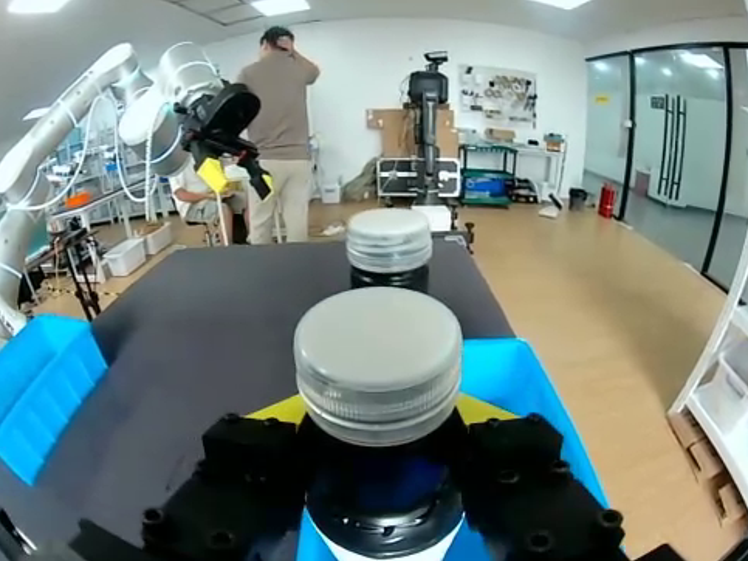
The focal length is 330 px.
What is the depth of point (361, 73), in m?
3.600
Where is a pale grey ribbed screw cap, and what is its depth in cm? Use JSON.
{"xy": [381, 360], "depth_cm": 7.3}
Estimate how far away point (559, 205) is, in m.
3.524
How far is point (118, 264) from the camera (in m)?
2.131
